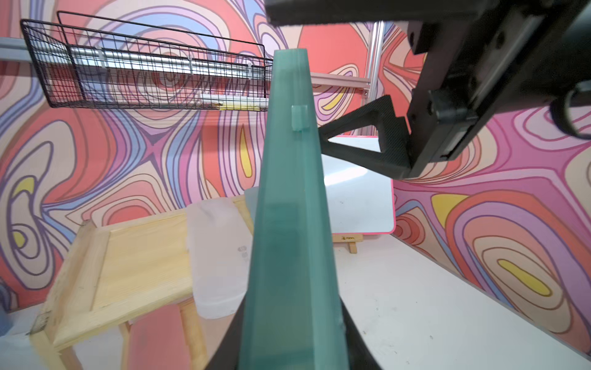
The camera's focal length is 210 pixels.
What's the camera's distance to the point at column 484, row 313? about 17.2 in
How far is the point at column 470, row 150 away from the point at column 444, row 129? about 21.5 in
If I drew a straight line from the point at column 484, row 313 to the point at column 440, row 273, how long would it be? about 4.3 in
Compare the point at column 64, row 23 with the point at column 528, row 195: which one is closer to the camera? the point at column 64, row 23
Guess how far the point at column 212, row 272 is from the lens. about 8.3 in
